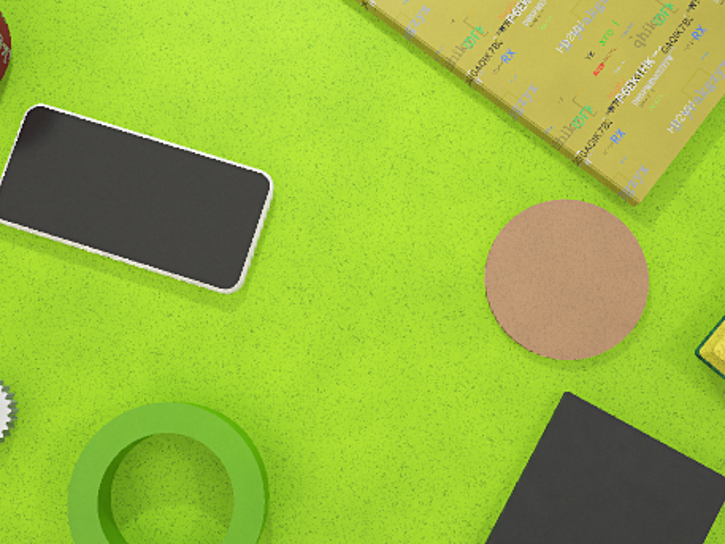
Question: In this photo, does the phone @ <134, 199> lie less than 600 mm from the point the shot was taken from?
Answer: Yes

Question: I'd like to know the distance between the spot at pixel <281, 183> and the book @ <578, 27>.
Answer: 200 mm

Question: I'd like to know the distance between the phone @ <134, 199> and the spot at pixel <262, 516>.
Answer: 200 mm

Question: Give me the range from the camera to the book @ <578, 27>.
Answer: 483 mm

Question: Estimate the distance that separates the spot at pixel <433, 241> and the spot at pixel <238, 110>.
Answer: 144 mm

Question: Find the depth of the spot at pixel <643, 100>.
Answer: 476 mm

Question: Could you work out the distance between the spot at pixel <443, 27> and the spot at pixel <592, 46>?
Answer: 89 mm

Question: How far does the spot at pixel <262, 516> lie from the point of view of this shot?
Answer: 424 mm

